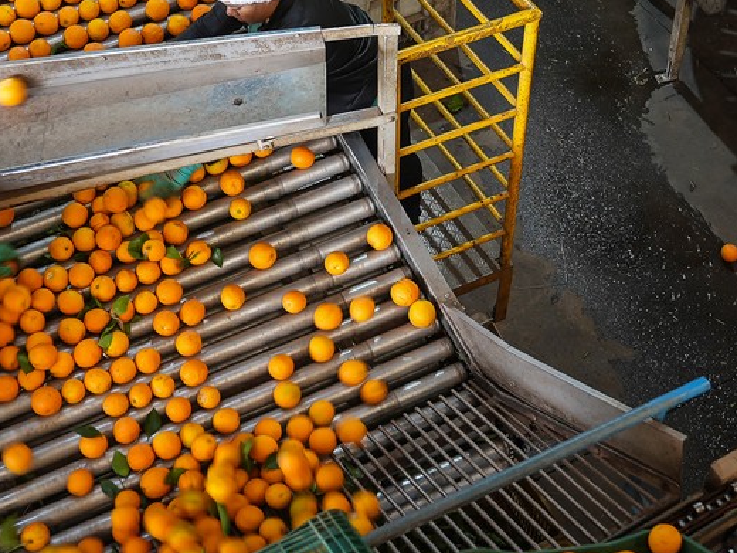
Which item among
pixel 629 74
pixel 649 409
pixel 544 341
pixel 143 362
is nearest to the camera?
pixel 649 409

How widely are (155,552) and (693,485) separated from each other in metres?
3.17

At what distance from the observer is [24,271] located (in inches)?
180

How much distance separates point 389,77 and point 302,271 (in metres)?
0.88

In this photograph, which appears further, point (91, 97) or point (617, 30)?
point (617, 30)

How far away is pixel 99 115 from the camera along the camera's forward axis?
422cm

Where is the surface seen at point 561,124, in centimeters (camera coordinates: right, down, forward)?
(137, -108, 793)

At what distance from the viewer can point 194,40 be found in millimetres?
4420

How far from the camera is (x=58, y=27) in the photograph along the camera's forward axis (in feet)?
17.3

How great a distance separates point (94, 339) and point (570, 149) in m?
4.23

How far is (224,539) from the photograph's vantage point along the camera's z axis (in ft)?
12.7

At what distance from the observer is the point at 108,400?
14.4 feet

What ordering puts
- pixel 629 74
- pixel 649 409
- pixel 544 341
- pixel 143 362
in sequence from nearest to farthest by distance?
pixel 649 409
pixel 143 362
pixel 544 341
pixel 629 74

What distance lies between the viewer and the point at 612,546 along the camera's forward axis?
347 centimetres

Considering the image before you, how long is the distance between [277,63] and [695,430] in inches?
135

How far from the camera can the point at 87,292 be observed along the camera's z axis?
4.62m

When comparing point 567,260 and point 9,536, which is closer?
point 9,536

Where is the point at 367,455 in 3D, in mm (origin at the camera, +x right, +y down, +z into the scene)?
(2, 681, 4385)

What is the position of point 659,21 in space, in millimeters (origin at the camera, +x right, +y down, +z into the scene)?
(2268, -1982, 8654)

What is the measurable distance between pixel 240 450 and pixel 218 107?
1.28m

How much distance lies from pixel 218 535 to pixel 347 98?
6.29ft

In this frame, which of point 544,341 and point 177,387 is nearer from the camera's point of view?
point 177,387

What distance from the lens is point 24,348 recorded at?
448cm
